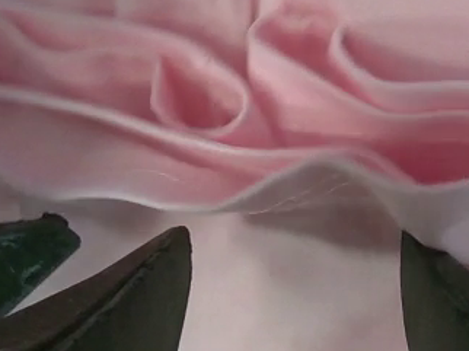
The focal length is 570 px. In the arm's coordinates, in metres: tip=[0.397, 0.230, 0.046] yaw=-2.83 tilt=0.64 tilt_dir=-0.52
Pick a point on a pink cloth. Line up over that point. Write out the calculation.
Pink cloth: pixel (328, 35)
Where the gripper would land: (320, 214)
Gap right in the image ≈ 0.002 m
Gap up in the image ≈ 0.051 m
Image right, in the arm's axes = (cos(yaw), sin(yaw)) = (cos(-2.83), sin(-2.83)) = (-0.952, -0.307)
Image up, in the arm's axes = (-sin(yaw), cos(yaw)) = (0.307, -0.952)
Move = gap right · image right + gap up · image up = 0.002 · (-0.952, -0.307) + 0.051 · (0.307, -0.952) = (0.014, -0.049) m
New position = tip + move = (0.397, 0.230) + (0.014, -0.049) = (0.411, 0.181) m
Length of the move = √(0.014² + (-0.049)²) = 0.051 m
Lined up to begin with (within 0.02 m)? 0.051 ≥ 0.02, so no
